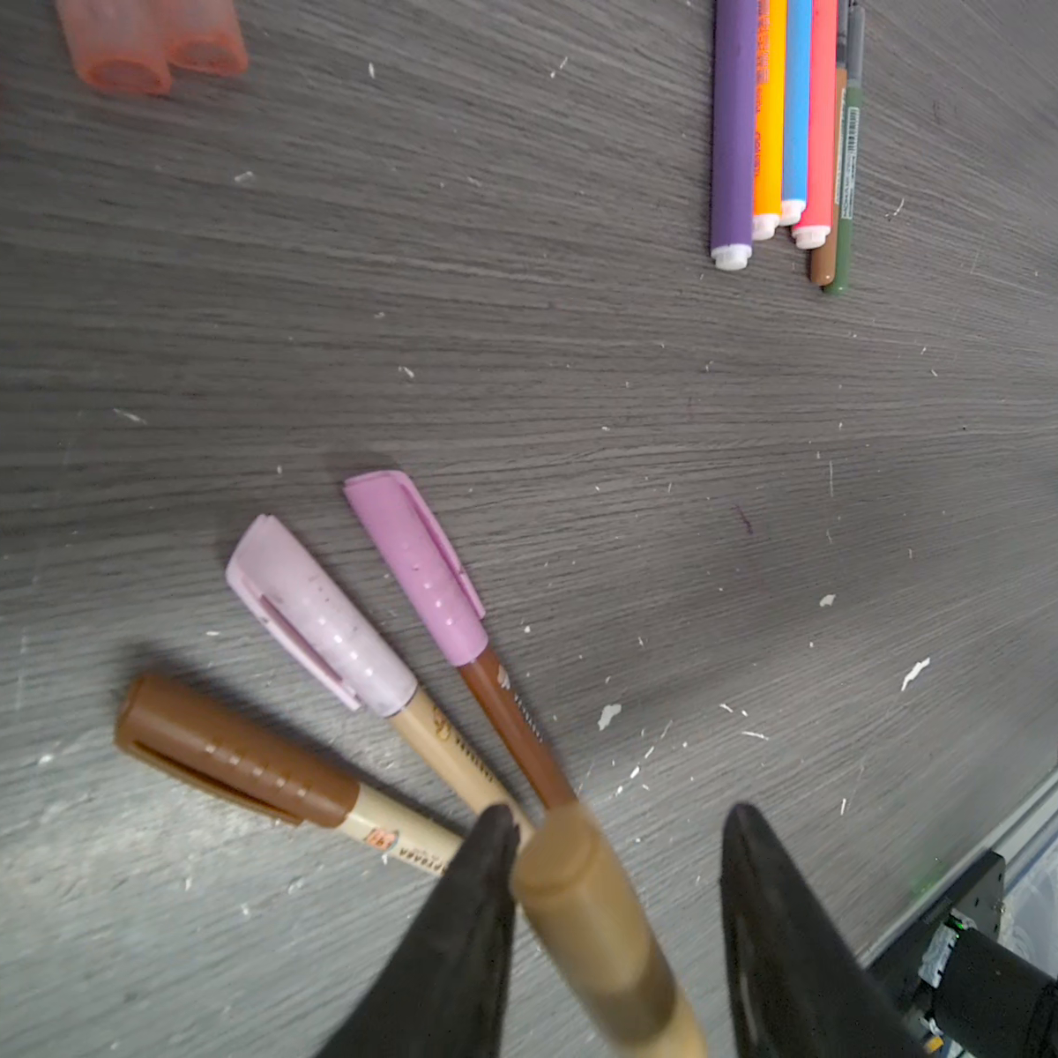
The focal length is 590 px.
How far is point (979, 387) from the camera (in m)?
0.378
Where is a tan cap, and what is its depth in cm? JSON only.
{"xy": [572, 890], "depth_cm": 7.0}
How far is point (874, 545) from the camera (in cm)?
32.0
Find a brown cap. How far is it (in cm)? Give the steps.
Position in the image: (190, 736)
Endpoints: (125, 704), (347, 813)
Span in the image = sqrt((347 - 125)^2 + (813 - 704)^2) = 247 px
Physical span: about 5.7 cm
Distance from the camera = focal length * physical span / span in the image = 590 * 5.7 / 247 = 13.6 cm
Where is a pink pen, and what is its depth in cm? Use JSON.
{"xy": [279, 578], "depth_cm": 14.0}
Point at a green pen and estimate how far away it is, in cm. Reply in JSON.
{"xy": [837, 280], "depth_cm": 26.4}
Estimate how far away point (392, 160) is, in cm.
15.7
